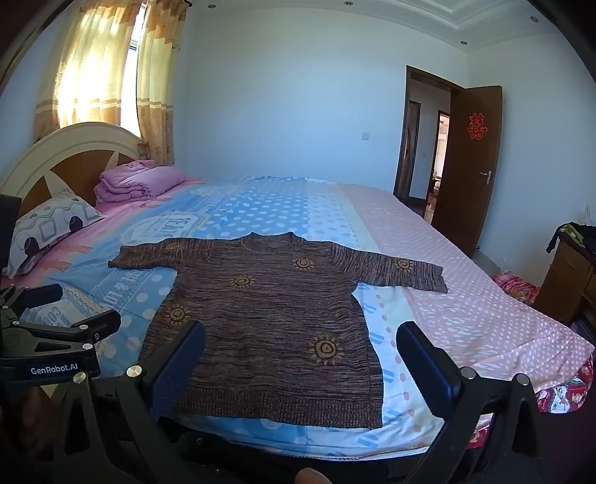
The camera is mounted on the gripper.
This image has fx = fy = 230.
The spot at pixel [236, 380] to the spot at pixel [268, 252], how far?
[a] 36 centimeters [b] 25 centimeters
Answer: [a] 36 centimeters
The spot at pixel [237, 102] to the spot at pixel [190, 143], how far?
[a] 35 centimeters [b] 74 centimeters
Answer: [b] 74 centimeters
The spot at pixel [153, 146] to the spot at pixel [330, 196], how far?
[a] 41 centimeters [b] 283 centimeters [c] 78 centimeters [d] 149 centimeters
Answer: [d] 149 centimeters
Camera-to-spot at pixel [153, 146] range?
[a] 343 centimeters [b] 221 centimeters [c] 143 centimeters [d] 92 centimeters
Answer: [c] 143 centimeters
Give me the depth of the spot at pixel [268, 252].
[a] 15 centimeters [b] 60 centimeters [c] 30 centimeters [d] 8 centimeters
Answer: [b] 60 centimeters
